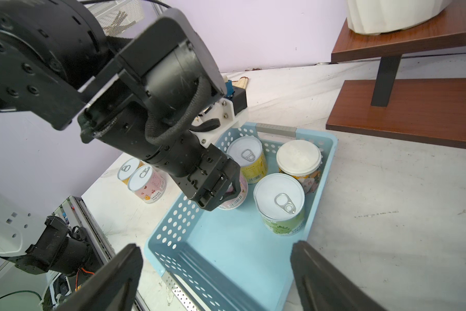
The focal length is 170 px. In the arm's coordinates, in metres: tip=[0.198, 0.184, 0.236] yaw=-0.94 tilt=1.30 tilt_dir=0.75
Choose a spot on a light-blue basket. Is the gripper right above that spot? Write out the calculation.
Light-blue basket: pixel (218, 247)
Where the gripper would land: (278, 309)
Offset right in the image ≈ -0.086 m
Offset up in the image ≈ 0.084 m
Image right, in the arm's axes = (cos(yaw), sin(yaw)) = (cos(-0.94), sin(-0.94)) = (0.590, -0.808)
Image up, in the arm's axes = (-sin(yaw), cos(yaw)) = (0.808, 0.590)
Move = offset right × image right + offset up × image up = -0.086 × (0.590, -0.808) + 0.084 × (0.808, 0.590) = (0.017, 0.119) m
Goal = tip + move = (0.198, 0.184) + (0.017, 0.119) = (0.215, 0.303) m
Distance to move = √(0.017² + 0.119²) = 0.120 m
Lined up (within 0.02 m)? 0.120 ≥ 0.02, so no
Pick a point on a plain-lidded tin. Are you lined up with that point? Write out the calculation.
Plain-lidded tin: pixel (278, 192)
Where the gripper would land: (278, 309)
Offset right in the image ≈ 0.041 m
Offset up in the image ≈ 0.125 m
Image right, in the arm's axes = (cos(yaw), sin(yaw)) = (cos(-0.94), sin(-0.94)) = (0.590, -0.808)
Image up, in the arm's axes = (-sin(yaw), cos(yaw)) = (0.808, 0.590)
Move = offset right × image right + offset up × image up = 0.041 × (0.590, -0.808) + 0.125 × (0.808, 0.590) = (0.125, 0.041) m
Goal = tip + move = (0.198, 0.184) + (0.125, 0.041) = (0.323, 0.225) m
Distance to move = √(0.125² + 0.041²) = 0.132 m
Lined up (within 0.02 m)? 0.132 ≥ 0.02, so no
